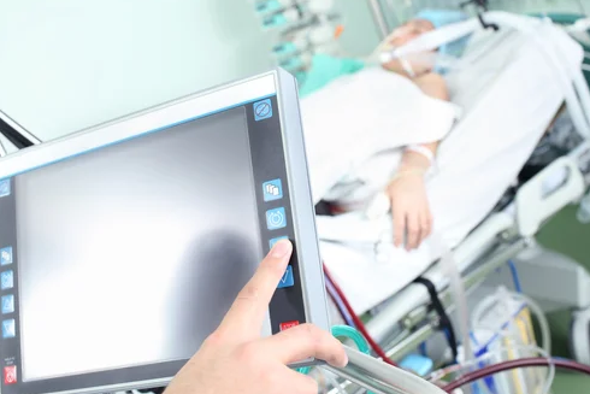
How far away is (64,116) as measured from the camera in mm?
1801

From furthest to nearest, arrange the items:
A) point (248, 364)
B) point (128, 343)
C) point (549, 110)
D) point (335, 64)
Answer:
1. point (335, 64)
2. point (549, 110)
3. point (128, 343)
4. point (248, 364)

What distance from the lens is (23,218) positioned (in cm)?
76

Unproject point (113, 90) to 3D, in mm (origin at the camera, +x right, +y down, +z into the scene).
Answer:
(-559, -327, 1923)

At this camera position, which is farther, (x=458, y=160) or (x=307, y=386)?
(x=458, y=160)

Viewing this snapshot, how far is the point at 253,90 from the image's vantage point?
2.02 feet

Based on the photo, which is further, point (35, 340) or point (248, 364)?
point (35, 340)

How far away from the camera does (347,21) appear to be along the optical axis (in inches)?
100

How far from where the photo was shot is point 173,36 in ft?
6.86

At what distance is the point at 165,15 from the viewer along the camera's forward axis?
6.77ft

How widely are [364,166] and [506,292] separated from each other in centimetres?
48

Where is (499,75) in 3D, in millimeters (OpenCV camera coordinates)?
(496, -295, 1489)

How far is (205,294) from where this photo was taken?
635mm

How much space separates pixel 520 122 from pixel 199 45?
117cm

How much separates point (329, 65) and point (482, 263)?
73 cm

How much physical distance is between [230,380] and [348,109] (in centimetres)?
104

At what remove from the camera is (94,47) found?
74.3 inches

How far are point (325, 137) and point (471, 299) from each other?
73cm

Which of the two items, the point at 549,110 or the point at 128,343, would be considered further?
the point at 549,110

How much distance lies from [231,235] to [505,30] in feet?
4.45

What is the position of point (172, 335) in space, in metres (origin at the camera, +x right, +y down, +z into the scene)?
(-0.13, 0.14, 0.65)

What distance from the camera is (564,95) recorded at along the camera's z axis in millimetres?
1492

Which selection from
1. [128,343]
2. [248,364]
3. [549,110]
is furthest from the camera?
[549,110]
